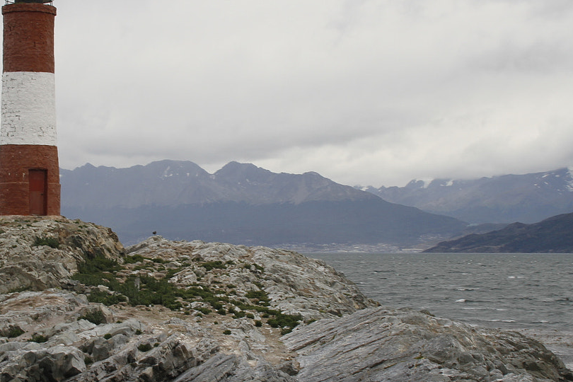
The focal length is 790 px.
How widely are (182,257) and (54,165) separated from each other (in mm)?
8109

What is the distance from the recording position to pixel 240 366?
23.0 metres

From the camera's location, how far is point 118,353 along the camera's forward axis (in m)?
23.3

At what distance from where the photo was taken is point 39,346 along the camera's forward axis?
24050 mm

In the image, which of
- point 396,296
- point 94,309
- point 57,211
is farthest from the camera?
point 396,296

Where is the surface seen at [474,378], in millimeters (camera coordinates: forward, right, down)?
(20657, 4673, 4726)

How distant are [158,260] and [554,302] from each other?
4590cm

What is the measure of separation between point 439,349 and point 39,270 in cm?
1770

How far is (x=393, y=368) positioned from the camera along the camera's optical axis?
2155cm

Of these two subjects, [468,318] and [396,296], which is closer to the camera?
[468,318]

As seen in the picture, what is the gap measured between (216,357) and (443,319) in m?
7.52

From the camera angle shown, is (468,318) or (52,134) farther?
(468,318)

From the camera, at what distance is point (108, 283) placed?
109 ft

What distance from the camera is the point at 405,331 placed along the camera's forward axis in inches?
925

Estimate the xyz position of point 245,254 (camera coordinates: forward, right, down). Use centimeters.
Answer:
(4032, -214, 324)

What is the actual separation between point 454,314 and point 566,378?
34.7m

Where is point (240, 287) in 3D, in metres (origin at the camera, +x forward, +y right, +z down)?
(35.16, -2.06, 4.31)

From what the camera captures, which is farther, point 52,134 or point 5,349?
point 52,134

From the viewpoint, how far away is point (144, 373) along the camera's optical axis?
2266cm

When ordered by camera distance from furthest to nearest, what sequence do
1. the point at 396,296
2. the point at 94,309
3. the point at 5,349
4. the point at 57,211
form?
1. the point at 396,296
2. the point at 57,211
3. the point at 94,309
4. the point at 5,349

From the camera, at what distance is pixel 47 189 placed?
39.2 metres

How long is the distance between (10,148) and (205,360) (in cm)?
1951

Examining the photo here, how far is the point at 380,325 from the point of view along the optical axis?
24819 mm
